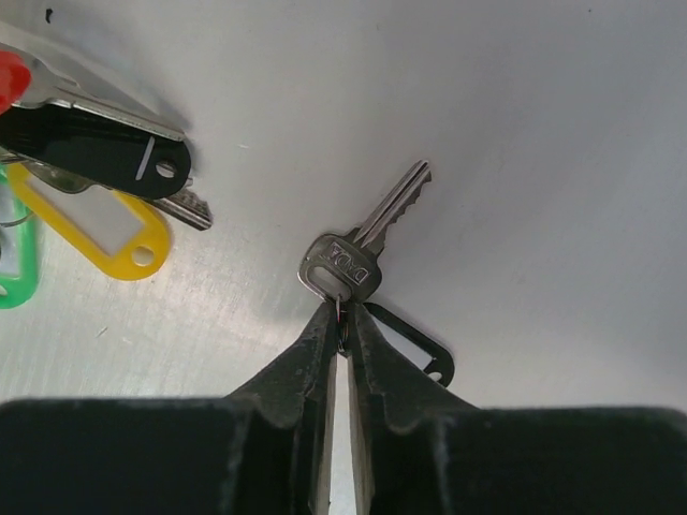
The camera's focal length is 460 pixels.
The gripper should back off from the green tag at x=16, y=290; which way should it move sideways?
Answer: right
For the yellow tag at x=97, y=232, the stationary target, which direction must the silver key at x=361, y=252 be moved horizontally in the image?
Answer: left
